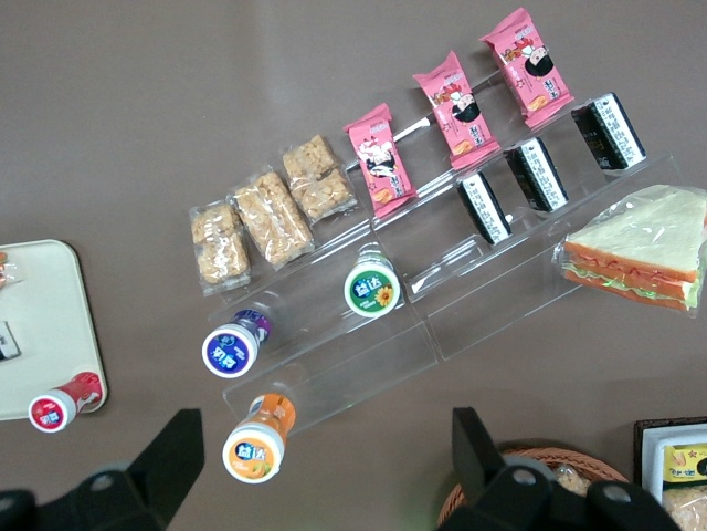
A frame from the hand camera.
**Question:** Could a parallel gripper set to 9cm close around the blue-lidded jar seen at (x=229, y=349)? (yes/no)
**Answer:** yes

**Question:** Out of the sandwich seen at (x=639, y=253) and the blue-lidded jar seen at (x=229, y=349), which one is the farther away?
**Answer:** blue-lidded jar

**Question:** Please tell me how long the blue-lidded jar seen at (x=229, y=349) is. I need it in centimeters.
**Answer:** 9.0

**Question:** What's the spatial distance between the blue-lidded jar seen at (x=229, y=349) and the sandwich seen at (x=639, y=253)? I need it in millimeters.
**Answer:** 390

